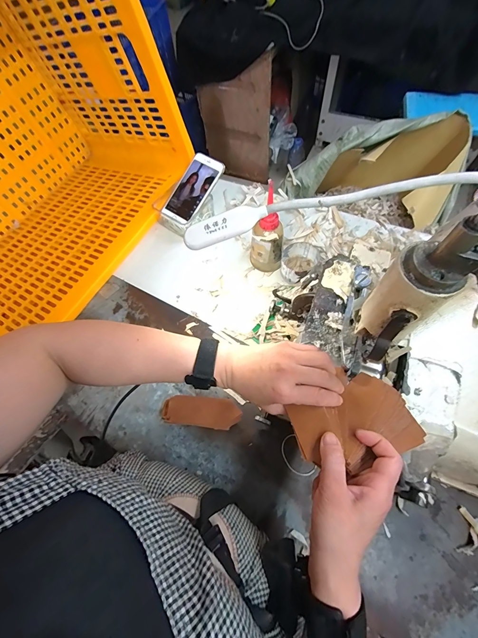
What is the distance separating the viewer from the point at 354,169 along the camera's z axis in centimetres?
110.6

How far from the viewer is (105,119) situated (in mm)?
686

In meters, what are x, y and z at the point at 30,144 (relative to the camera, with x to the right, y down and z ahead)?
(-0.504, -0.421, 0.685)

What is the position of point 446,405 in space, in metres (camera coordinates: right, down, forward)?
(0.233, 0.097, 0.318)

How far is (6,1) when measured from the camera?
21.54 inches

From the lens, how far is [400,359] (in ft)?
1.15

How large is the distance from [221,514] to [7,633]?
0.19 metres

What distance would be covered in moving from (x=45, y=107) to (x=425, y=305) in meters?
0.92

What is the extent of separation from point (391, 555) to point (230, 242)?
0.57 m

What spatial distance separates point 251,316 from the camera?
527 mm

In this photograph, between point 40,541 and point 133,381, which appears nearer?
point 40,541

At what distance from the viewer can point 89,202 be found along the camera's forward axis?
2.275 feet

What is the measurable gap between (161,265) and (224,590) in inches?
20.73

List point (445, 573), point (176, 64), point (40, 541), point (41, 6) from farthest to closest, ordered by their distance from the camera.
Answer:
point (176, 64), point (41, 6), point (445, 573), point (40, 541)

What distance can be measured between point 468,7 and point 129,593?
5.228 ft

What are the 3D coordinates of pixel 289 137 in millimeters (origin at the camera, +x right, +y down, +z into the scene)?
(270, -976, 1525)

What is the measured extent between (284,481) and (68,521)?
316 mm

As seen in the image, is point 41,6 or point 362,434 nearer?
point 362,434

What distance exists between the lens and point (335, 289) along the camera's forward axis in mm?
390

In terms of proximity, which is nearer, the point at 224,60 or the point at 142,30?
the point at 142,30

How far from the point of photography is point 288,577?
10.60 inches

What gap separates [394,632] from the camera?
34.3cm

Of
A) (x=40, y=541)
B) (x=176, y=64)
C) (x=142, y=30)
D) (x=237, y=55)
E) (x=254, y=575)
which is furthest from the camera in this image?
(x=176, y=64)
